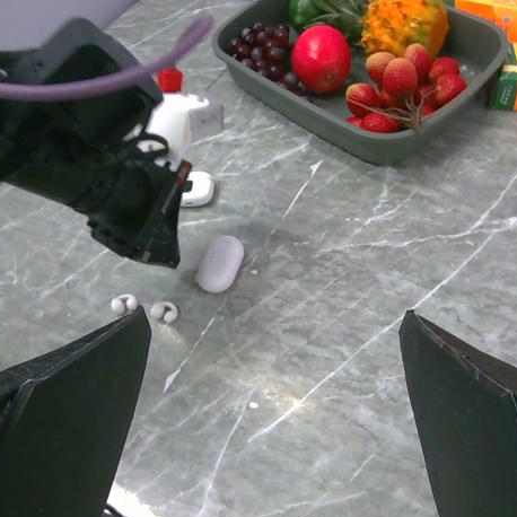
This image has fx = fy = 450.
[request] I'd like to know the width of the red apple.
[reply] ~0.077 metres
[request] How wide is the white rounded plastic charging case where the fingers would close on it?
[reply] ~0.043 metres
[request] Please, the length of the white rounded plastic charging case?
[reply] ~0.068 metres
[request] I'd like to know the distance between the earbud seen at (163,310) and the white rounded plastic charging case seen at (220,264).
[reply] ~0.078 metres
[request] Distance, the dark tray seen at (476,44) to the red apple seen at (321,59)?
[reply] ~0.203 metres
